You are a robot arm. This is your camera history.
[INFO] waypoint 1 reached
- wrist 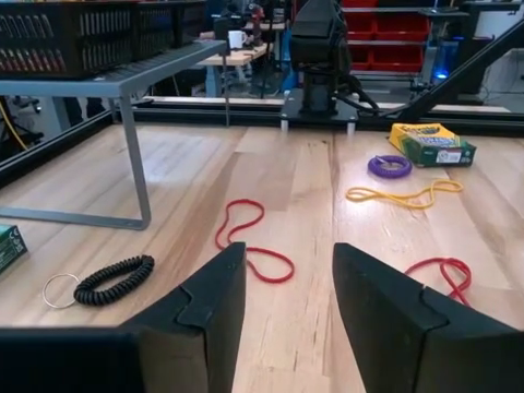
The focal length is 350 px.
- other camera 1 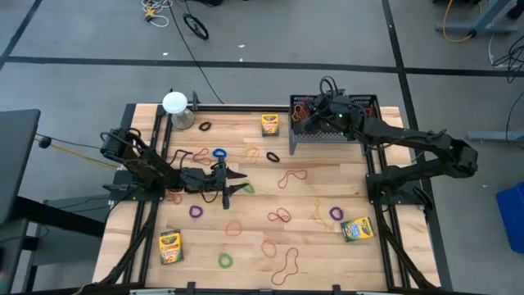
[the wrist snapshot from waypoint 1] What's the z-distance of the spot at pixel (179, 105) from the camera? Roughly 66.0 centimeters
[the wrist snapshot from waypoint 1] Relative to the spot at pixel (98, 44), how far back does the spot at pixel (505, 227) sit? Roughly 4.9 centimeters
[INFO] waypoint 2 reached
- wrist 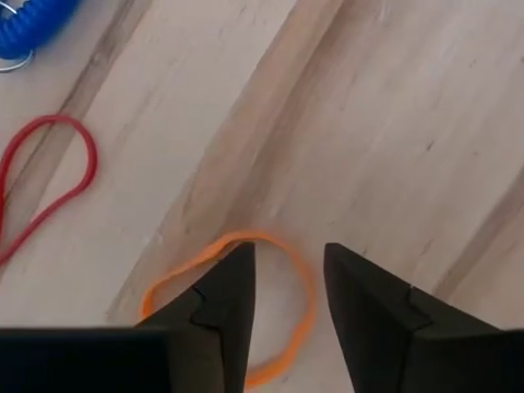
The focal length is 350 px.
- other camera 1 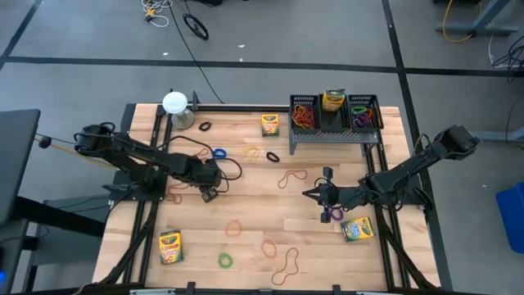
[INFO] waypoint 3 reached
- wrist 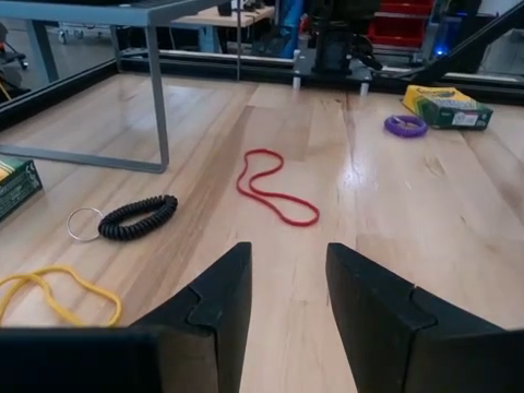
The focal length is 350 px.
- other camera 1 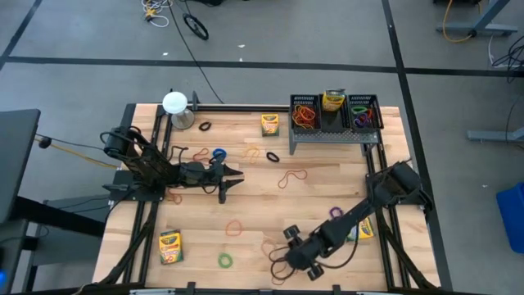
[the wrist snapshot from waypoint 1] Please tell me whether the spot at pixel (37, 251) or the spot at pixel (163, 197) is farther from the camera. The spot at pixel (163, 197)
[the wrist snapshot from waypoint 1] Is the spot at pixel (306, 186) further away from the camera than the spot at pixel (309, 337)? Yep
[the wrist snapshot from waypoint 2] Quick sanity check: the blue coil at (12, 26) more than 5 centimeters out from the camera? Yep
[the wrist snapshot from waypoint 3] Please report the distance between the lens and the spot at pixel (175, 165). Roughly 34.4 centimeters
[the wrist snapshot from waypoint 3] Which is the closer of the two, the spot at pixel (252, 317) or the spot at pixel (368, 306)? The spot at pixel (368, 306)
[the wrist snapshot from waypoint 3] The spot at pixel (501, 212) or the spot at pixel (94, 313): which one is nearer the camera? The spot at pixel (94, 313)
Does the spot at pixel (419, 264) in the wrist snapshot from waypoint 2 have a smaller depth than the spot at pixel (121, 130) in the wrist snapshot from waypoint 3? Yep
